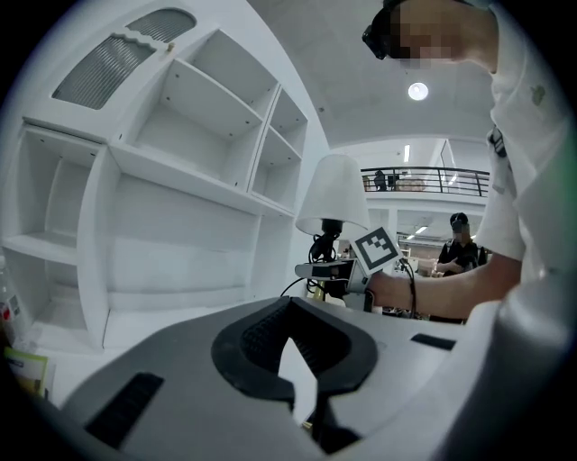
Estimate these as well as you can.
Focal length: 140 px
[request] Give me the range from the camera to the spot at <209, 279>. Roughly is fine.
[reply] That's 59 centimetres.
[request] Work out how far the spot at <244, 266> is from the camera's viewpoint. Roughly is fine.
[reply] Its depth is about 75 centimetres.
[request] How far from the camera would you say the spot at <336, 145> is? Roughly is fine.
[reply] 421 centimetres from the camera.
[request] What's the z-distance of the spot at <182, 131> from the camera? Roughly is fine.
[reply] It's 41 centimetres away.
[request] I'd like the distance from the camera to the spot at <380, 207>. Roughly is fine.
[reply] Its depth is about 337 centimetres.
